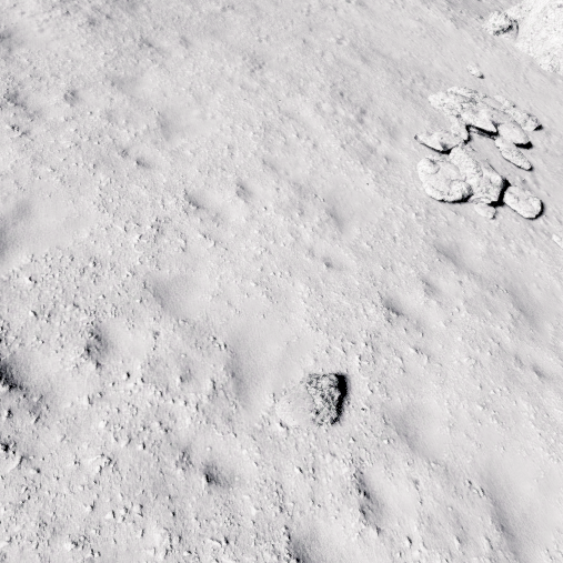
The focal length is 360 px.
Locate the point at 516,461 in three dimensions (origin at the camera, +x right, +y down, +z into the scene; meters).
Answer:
(3.55, 2.75, 5.53)

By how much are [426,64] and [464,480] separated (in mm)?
13868

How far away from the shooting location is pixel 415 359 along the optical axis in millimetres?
6122

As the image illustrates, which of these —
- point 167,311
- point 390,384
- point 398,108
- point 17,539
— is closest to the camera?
point 17,539

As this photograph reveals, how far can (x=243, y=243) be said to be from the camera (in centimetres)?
655

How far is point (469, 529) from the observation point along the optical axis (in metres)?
4.75

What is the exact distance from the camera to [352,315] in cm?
629

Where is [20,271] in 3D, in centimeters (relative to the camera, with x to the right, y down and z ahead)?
(-386, -14, 499)

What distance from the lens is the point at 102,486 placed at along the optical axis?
378 centimetres

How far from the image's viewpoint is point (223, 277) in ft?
19.7

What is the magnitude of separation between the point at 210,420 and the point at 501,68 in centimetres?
1742

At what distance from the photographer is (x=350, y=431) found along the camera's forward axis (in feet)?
16.6

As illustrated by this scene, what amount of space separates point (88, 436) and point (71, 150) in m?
5.33

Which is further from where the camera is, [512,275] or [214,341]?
[512,275]

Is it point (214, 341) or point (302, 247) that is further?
point (302, 247)

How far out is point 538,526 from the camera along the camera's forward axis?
5037 millimetres

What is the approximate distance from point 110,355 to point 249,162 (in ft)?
16.9

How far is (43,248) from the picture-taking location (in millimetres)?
5316

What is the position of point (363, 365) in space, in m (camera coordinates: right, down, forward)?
(1.30, 1.37, 5.76)

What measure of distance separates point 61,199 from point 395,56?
41.6 ft

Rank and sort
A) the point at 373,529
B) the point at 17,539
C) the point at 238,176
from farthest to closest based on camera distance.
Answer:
the point at 238,176, the point at 373,529, the point at 17,539

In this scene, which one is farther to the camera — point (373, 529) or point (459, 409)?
point (459, 409)

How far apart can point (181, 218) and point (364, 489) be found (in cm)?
522
